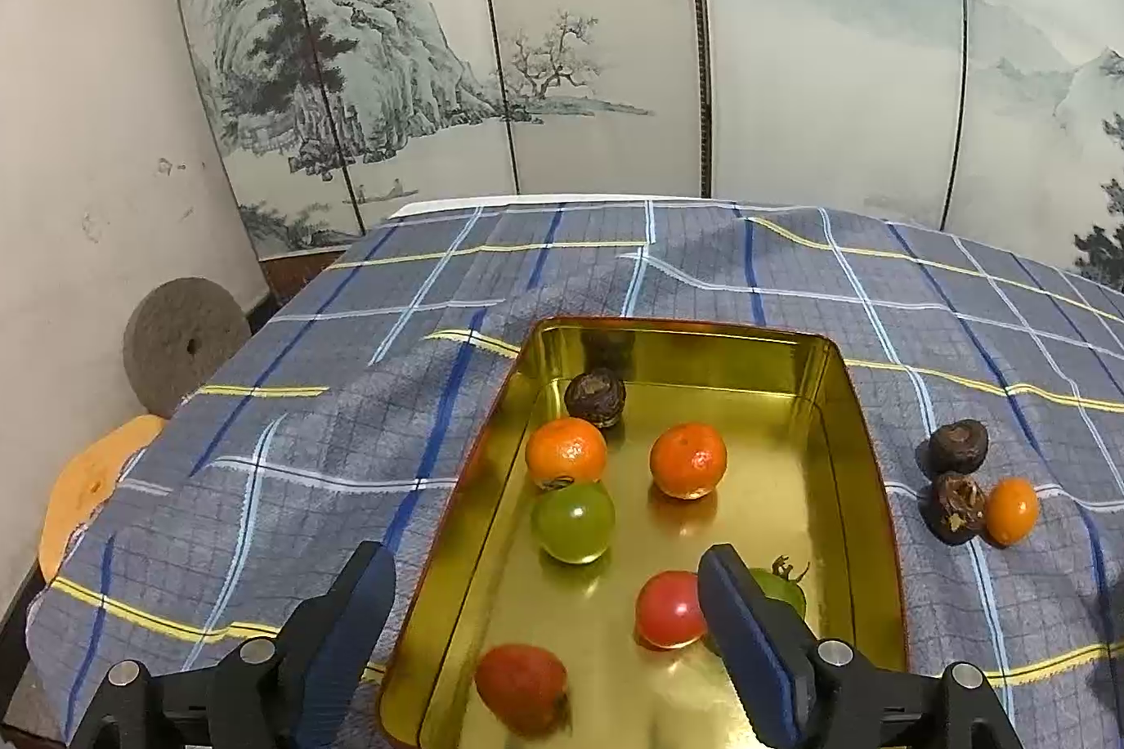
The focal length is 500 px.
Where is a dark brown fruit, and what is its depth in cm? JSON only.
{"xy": [593, 398], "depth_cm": 27.2}
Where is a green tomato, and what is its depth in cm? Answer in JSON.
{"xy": [575, 517], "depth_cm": 20.7}
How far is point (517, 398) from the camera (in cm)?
25.9
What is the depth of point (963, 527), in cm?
18.3
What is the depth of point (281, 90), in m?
1.03
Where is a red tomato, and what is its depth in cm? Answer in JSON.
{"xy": [671, 620], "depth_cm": 17.2}
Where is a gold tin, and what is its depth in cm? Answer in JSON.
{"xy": [657, 731], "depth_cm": 16.2}
